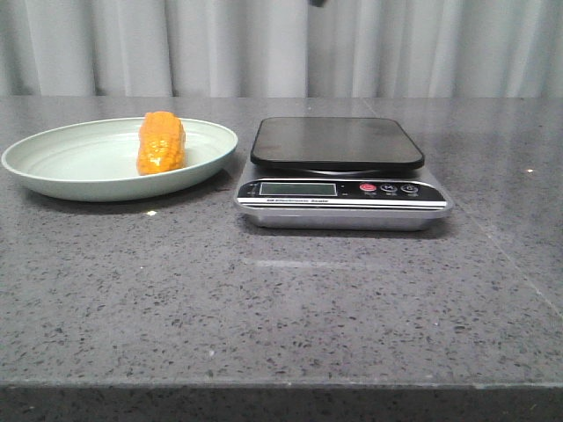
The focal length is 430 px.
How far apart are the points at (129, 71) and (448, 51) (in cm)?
54.5
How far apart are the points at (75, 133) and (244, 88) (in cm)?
42.4
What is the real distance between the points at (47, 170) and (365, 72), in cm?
54.0
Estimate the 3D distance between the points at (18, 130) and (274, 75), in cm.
48.4
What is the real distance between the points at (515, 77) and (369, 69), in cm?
25.6
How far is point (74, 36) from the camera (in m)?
0.732
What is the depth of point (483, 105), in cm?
82.3
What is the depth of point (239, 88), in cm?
79.4
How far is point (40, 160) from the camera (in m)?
0.403
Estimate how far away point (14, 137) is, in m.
0.800
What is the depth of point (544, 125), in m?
0.838
